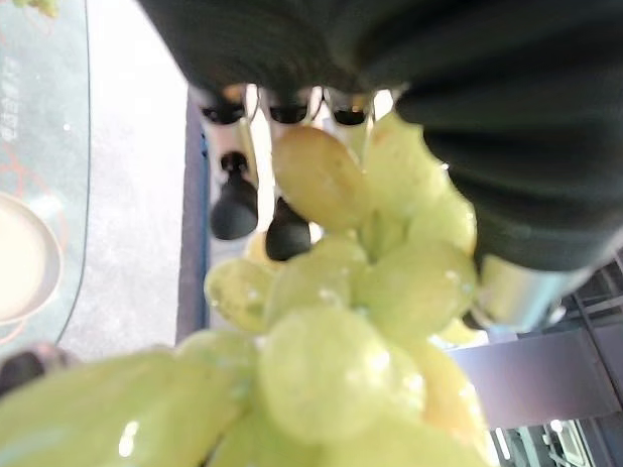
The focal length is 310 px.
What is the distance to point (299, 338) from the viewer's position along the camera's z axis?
0.223 feet

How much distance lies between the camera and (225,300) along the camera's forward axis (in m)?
0.101

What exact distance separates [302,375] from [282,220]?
5.7 cm

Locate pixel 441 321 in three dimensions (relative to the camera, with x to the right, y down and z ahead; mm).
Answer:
(33, 22, 79)

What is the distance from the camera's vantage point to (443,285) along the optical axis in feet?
0.250

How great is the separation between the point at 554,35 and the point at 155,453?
85 mm

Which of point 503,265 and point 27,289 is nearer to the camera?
point 503,265

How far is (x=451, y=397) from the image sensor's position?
0.258ft

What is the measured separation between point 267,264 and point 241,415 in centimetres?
5.5

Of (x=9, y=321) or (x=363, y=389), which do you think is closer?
(x=363, y=389)

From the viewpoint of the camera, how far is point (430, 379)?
81 mm

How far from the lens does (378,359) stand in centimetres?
6.6

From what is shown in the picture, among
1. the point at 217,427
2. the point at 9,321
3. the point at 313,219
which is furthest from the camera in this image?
the point at 9,321

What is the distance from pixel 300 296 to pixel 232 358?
0.024 meters

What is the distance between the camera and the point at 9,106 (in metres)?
0.553

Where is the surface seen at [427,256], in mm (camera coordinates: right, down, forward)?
(30, 6, 80)

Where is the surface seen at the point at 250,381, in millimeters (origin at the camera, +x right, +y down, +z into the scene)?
(-13, 33, 68)

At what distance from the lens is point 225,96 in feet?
0.330

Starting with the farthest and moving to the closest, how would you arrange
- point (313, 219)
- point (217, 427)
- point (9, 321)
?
point (9, 321), point (313, 219), point (217, 427)

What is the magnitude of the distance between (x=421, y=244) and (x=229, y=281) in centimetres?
6.0

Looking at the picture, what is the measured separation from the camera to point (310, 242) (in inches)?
4.09

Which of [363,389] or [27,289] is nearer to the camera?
[363,389]

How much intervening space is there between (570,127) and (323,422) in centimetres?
6.3
